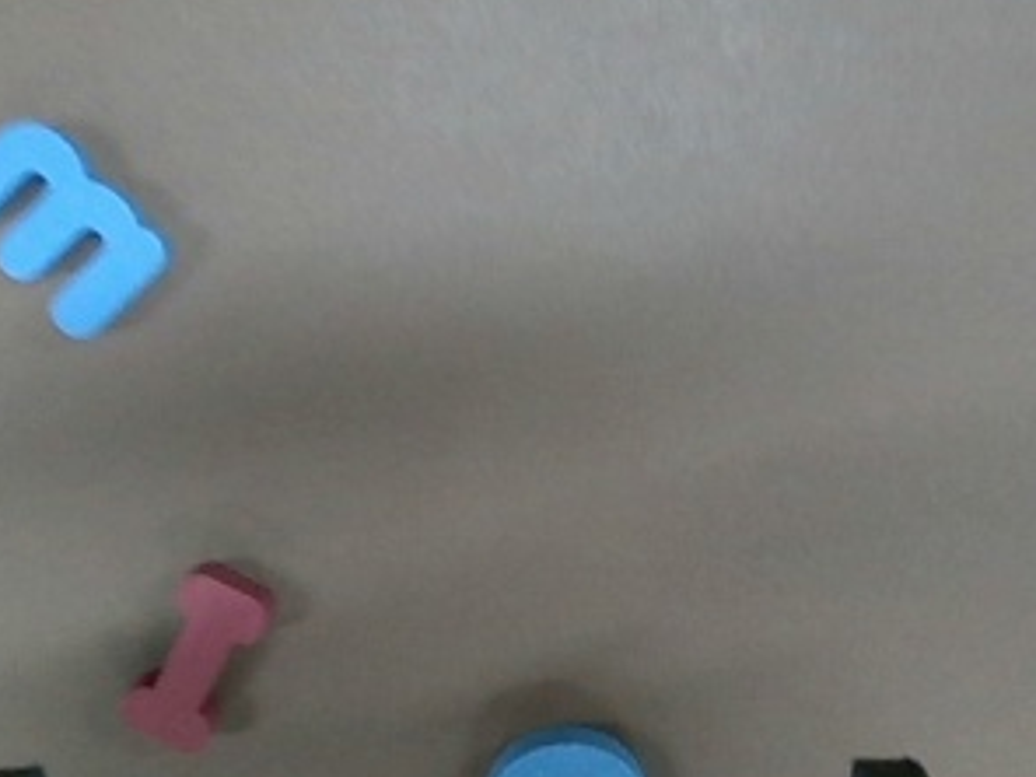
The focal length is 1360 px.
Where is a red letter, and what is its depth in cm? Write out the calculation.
Position in the image: (201, 656)
Opposite edges: (157, 739), (240, 573)
Apparent size = √((240 − 157)² + (739 − 573)²) = 186 px
Actual size ≈ 3.4 cm
Distance from the camera = focal length × actual size / apparent size = 1360 × 3.4 / 186 = 24.9 cm
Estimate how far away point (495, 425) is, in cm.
24.7
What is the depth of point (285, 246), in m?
0.244
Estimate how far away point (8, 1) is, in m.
0.238
